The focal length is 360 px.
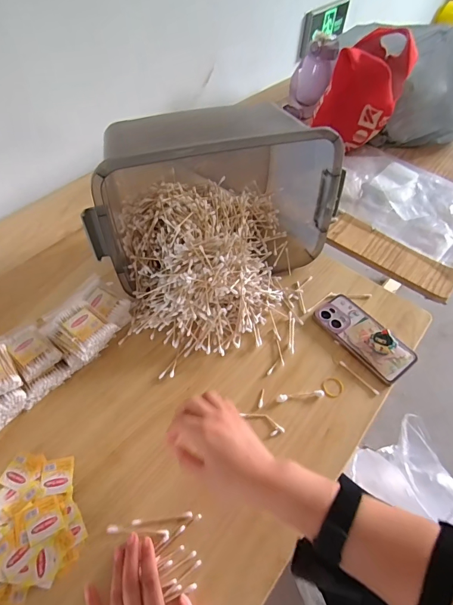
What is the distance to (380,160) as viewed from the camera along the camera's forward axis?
3.019 ft

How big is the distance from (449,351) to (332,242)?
31.42 inches

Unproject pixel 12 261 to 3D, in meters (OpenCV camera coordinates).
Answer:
(-0.407, -0.079, 0.694)

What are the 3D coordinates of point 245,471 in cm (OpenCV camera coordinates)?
(1.9, 17.1, 37.0)

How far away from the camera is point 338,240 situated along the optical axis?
771mm

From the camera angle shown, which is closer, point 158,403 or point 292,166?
point 158,403

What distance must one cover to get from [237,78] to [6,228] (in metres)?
0.895

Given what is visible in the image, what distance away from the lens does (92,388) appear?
545 millimetres

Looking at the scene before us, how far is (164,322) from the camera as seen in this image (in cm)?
58.1

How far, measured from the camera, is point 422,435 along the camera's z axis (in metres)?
0.819

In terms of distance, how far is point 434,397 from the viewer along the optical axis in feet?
3.746

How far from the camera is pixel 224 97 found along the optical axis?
1173 millimetres

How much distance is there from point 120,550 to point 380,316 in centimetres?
51.6

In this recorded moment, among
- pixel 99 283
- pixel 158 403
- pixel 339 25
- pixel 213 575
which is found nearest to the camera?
pixel 213 575

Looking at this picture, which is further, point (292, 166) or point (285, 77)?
point (285, 77)

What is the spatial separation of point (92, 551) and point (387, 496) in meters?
0.641

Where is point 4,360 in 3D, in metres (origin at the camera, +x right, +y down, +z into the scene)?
(-0.302, 0.078, 0.496)

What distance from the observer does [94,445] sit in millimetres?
495

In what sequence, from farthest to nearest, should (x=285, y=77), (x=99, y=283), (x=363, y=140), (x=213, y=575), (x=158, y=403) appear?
(x=285, y=77), (x=363, y=140), (x=99, y=283), (x=158, y=403), (x=213, y=575)

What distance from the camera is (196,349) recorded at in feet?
1.885

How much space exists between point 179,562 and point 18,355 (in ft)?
1.118

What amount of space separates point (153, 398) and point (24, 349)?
0.643 ft

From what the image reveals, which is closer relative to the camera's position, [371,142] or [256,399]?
[256,399]
